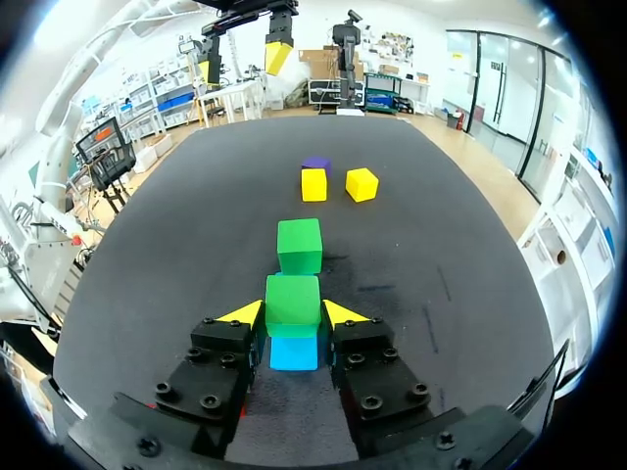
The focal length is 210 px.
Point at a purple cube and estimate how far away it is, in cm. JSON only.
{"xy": [314, 162], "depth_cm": 27.7}
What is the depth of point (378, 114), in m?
3.141
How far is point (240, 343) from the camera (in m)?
0.063
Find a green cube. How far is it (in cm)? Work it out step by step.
Position in the image: (299, 239)
Edge pixels: (277, 246), (321, 246)
Apparent size = 321 - 277 = 44 px
Real size ≈ 2.9 cm
Distance from the camera = focal length * real size / apparent size = 210 * 2.9 / 44 = 13.8 cm
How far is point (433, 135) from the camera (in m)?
2.408
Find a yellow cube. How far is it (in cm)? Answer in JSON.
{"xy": [362, 183], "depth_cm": 24.0}
